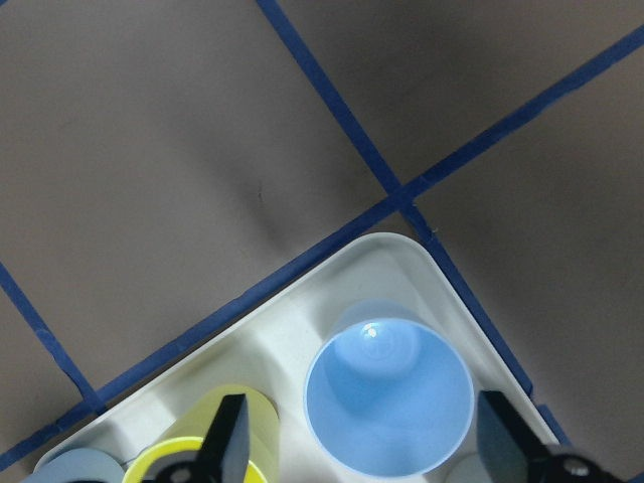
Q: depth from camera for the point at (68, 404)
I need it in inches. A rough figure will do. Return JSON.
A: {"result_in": 12}
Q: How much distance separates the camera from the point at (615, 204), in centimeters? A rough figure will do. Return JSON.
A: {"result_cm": 28}
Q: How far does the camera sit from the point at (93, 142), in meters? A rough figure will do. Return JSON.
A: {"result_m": 0.29}
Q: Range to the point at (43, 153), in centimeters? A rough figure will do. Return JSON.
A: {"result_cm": 29}
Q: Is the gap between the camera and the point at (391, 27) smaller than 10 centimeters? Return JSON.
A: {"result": false}
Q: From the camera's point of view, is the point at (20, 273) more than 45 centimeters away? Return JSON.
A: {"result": false}
